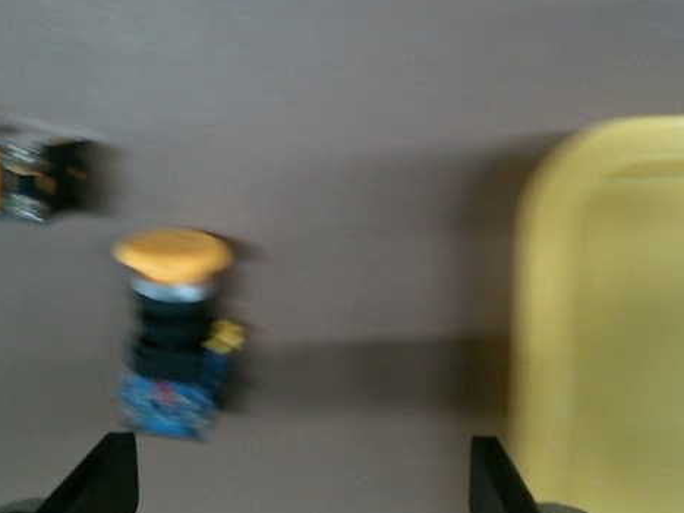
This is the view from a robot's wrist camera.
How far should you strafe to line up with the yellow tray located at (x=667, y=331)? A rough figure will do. For the yellow tray located at (x=667, y=331): 140 mm to the right.
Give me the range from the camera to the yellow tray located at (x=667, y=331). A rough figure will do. 226 mm from the camera.
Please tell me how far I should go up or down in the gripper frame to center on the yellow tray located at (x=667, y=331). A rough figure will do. I'd say 17 mm up.
